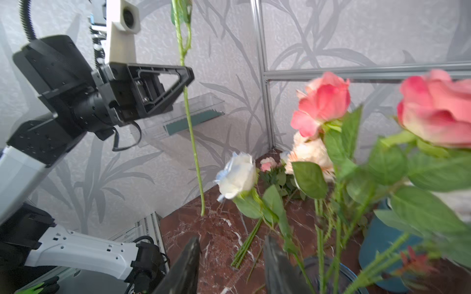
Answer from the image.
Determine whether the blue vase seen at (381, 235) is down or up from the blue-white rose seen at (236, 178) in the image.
down
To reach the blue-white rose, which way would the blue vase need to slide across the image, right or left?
left
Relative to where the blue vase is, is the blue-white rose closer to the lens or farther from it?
closer
